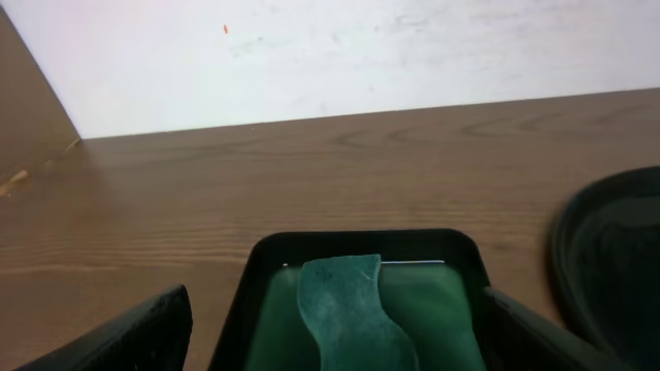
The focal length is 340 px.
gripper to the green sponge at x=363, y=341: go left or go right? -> right
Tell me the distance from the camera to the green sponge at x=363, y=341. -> around 0.225 m
